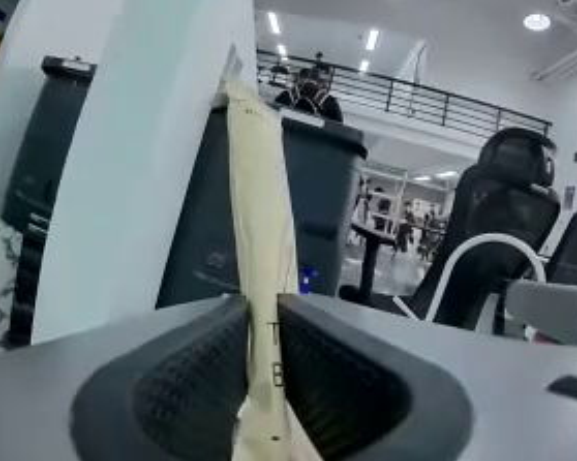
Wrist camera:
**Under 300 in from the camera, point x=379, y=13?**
Yes

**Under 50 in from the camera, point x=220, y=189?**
Yes

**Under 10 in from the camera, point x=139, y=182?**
No

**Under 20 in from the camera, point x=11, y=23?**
No

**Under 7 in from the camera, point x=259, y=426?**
Yes

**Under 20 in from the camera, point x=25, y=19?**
No

